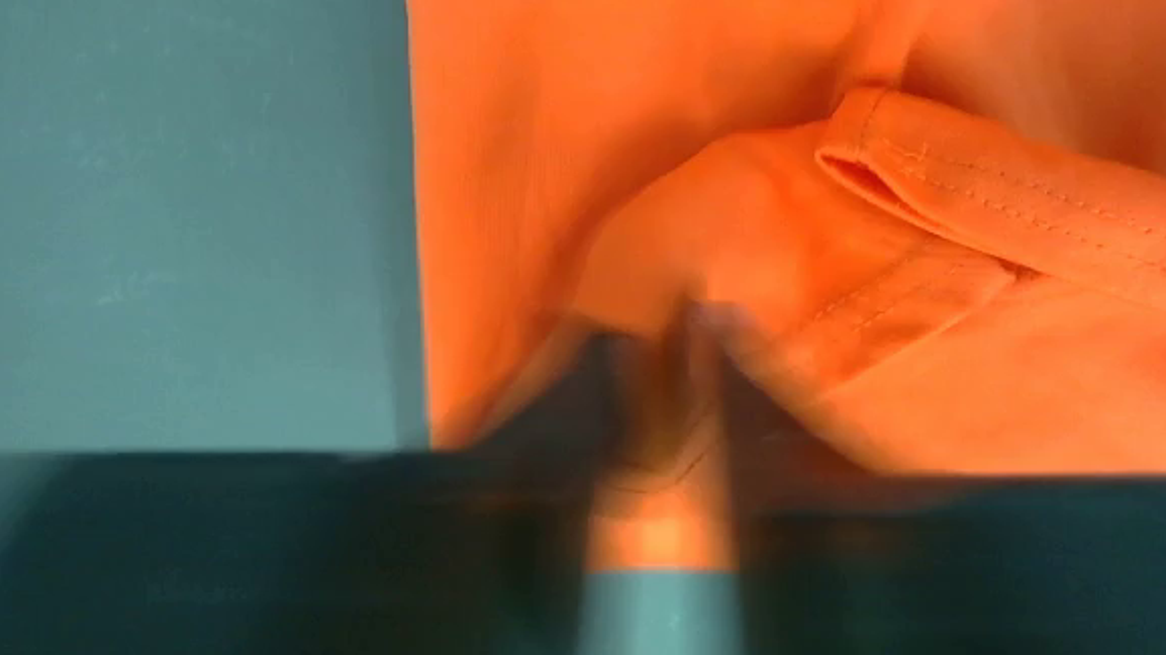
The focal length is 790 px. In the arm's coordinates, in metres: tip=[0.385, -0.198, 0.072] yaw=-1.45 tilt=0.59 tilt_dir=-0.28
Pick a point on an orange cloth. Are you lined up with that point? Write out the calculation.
Orange cloth: at (829, 31)
Where the gripper would land: (658, 321)
Error right in the picture ≈ 0.047 m
Error up in the picture ≈ 0.049 m
Picture right, in the arm's axes = (cos(yaw), sin(yaw)) = (cos(-1.45), sin(-1.45)) = (0.121, -0.993)
Picture up, in the arm's axes = (-sin(yaw), cos(yaw)) = (0.993, 0.121)
Move = error right * picture right + error up * picture up = 0.047 * (0.121, -0.993) + 0.049 * (0.993, 0.121) = (0.054, -0.041) m
New position = tip + move = (0.385, -0.198) + (0.054, -0.041) = (0.439, -0.239) m
Length of the move = sqrt(0.054^2 + (-0.041)^2) = 0.068 m
Lined up (within 0.02 m)? 0.068 >= 0.02, so no
